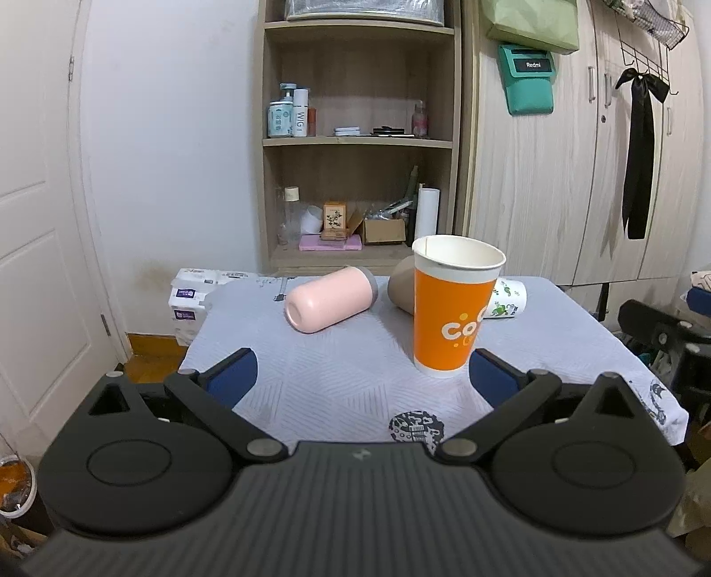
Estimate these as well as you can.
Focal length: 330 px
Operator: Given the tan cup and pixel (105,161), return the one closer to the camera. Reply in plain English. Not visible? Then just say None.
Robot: Measured from the camera, the closer of the tan cup and pixel (105,161) is the tan cup.
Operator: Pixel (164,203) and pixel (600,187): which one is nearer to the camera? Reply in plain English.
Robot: Pixel (164,203) and pixel (600,187) differ in depth, and the closer of them is pixel (600,187).
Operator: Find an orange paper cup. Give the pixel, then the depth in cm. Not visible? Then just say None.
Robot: (450,306), 29.2 cm
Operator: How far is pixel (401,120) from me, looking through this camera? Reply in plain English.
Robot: In camera coordinates, pixel (401,120) has a depth of 97.1 cm.
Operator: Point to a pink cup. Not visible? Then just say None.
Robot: (330,298)
